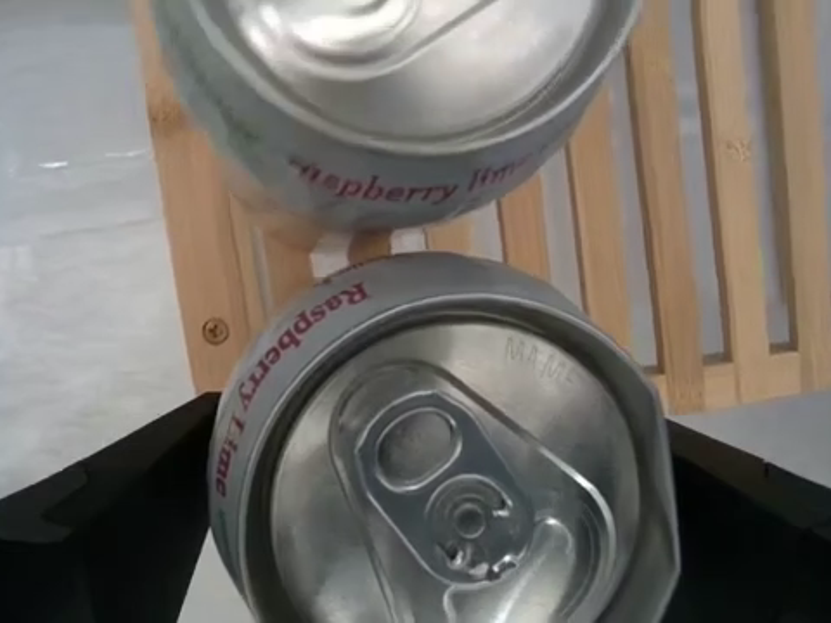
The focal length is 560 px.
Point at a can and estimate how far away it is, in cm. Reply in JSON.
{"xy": [440, 487], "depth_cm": 6.8}
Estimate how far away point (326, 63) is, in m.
0.06
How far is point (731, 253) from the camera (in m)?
0.20
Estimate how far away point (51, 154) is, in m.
0.33
